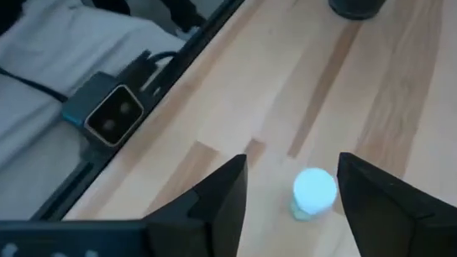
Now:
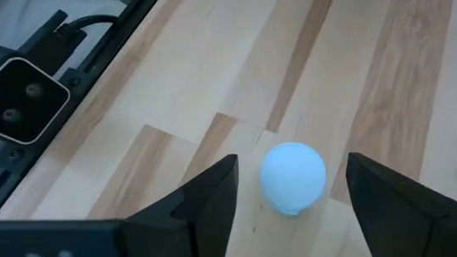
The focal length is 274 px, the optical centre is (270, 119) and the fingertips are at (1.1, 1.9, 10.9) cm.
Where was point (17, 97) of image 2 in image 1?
[115, 111]
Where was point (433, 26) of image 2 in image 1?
[416, 90]
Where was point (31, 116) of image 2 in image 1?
[120, 126]
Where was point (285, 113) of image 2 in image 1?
[303, 144]
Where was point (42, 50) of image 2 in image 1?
[132, 78]
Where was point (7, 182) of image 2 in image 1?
[88, 175]
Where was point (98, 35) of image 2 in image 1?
[163, 66]
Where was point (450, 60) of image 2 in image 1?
[427, 118]
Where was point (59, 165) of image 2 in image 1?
[127, 166]
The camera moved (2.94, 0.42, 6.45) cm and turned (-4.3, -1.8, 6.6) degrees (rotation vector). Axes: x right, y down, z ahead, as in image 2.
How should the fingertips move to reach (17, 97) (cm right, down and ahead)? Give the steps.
Same point in image 1: (115, 111)
Lens distortion: small
Corrected for the turn = (115, 111) rotated by (4.3, 1.8, -6.6) degrees = (125, 108)
Shift in x = 125 - 17 = 108 px
Pixels from centre = 125 - 270 = -145 px
Depth = (focal length * move right - pixels from centre * move ahead) / shift = (274 * 2.94 - (-145) * 6.45) / 108 = (805.56 - (-935.25)) / 108 = 1740.81 / 108 = 16.1 cm
Right of the camera ~ -15.1 cm
Down from the camera ~ -1.3 cm
Offset = (right, down, depth) - fingertips = (-15.1, -1.3, 16.1) - (1.1, 1.9, 10.9) = (-16.2, -3.2, 5.2) cm
Between the fingers? no
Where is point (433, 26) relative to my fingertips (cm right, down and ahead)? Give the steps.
Same point in image 1: (416, 90)
Lens distortion: small
Corrected for the turn = (416, 90) rotated by (4.3, 1.8, -6.6) degrees = (424, 51)
Shift in y = 51 - 26 = 25 px
Pixels from centre = 51 - 119 = -68 px
Depth = (focal length * move down - pixels from centre * move ahead) / shift = (274 * 0.42 - (-68) * 6.45) / 25 = (115.08 - (-438.6)) / 25 = 553.68 / 25 = 22.1 cm
Right of the camera = (x - centre x) * depth / focal length = (433 - 270) * 22.1 / 274 = 13.1 cm
Down from the camera = (y - centre y) * depth / focal length = (26 - 119) * 22.1 / 274 = -7.5 cm
Offset = (right, down, depth) - fingertips = (13.1, -7.5, 22.1) - (1.1, 1.9, 10.9) = (12.0, -9.4, 11.2) cm
Between the fingers? no
